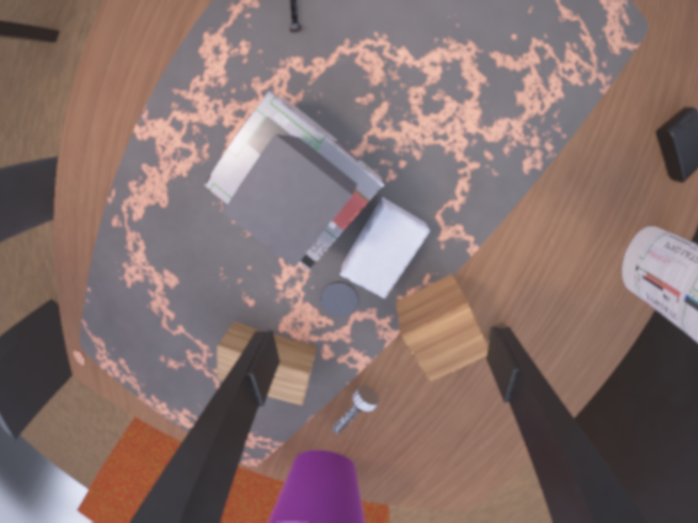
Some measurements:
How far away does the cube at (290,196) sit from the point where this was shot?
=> 106 mm
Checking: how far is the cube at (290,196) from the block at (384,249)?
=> 72 mm
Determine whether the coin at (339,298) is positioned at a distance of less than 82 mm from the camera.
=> No
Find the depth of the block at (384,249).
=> 165 mm
